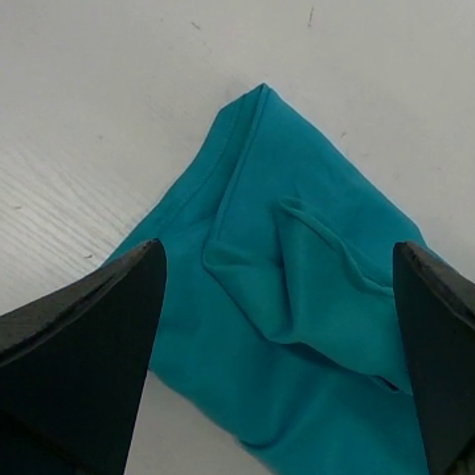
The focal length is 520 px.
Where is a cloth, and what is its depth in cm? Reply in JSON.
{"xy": [278, 336], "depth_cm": 29.0}
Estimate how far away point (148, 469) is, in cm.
28.2
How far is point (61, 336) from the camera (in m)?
0.09
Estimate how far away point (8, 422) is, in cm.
6.9
